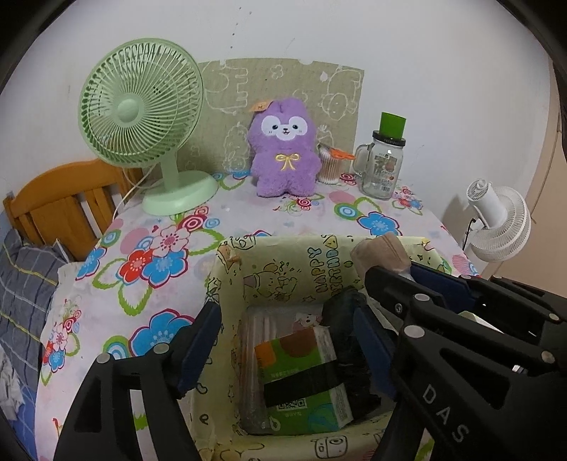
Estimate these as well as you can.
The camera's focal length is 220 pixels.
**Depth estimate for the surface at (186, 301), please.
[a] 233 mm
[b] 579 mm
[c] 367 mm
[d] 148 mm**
[a] 233 mm

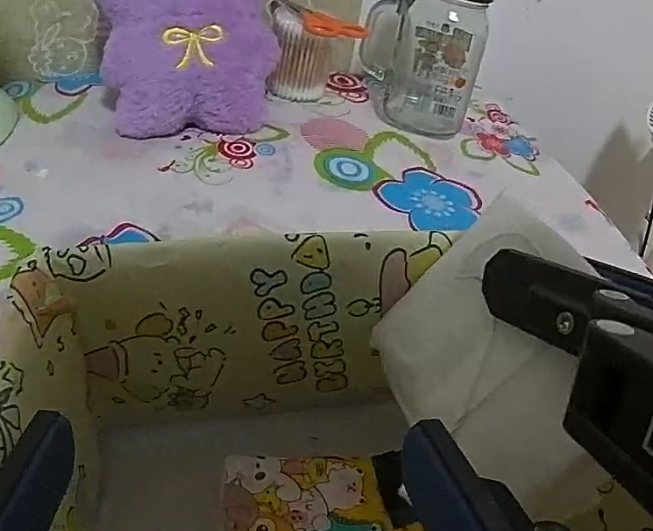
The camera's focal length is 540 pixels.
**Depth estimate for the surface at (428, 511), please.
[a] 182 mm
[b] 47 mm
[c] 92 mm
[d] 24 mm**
[c] 92 mm

